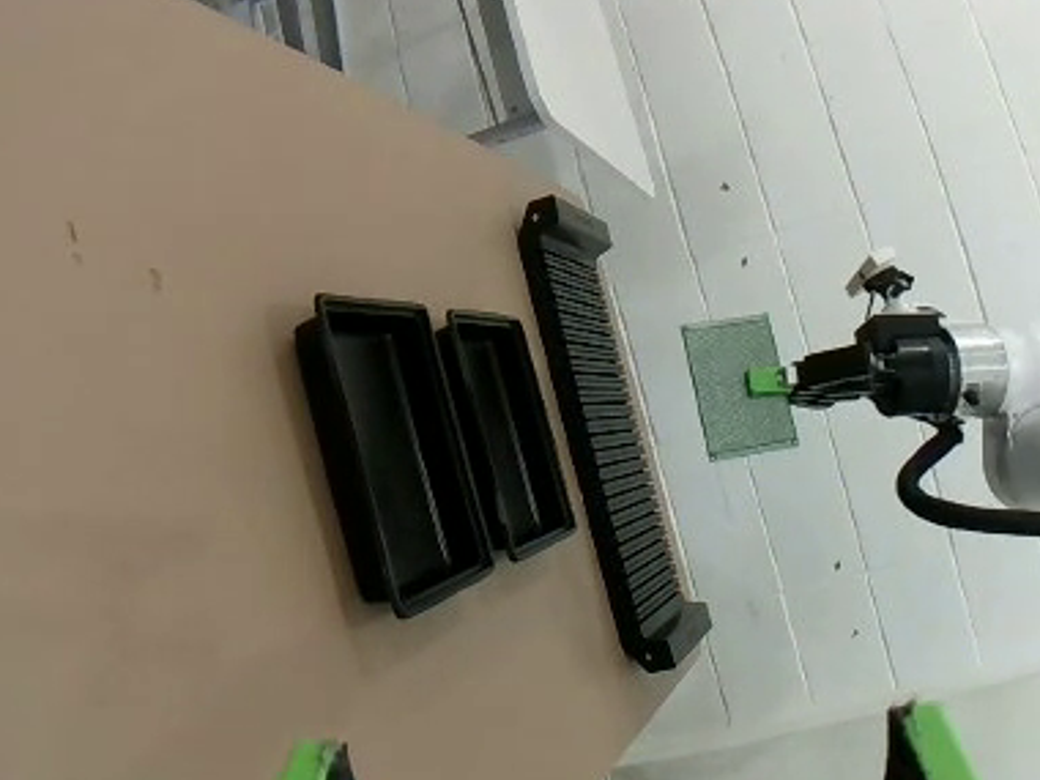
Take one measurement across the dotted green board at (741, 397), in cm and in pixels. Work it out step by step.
Real size ≈ 11.2 cm
Opposite edges: (726, 321), (753, 452)
Size in the image = √((753 - 726)² + (452 - 321)²) = 134 px
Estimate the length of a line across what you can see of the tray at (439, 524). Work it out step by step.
Real size ≈ 19.0 cm
Opposite edges: (352, 299), (432, 603)
Size in the image = √((432 - 352)² + (603 - 299)²) = 314 px
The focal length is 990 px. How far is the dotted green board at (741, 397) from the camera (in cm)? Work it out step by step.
Depth = focal length · real size / size in the image = 990 · 11.2 / 134 = 82.7 cm
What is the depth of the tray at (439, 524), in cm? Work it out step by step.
Depth = focal length · real size / size in the image = 990 · 19.0 / 314 = 59.9 cm
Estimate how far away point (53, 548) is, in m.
0.34
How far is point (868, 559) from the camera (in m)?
2.07
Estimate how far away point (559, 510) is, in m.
0.82
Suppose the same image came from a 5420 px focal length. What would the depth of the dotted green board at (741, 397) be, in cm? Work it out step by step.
Depth = focal length · real size / size in the image = 5420 · 11.2 / 134 = 453.0 cm
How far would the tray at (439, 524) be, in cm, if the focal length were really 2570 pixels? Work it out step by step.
Depth = focal length · real size / size in the image = 2570 · 19.0 / 314 = 155.5 cm
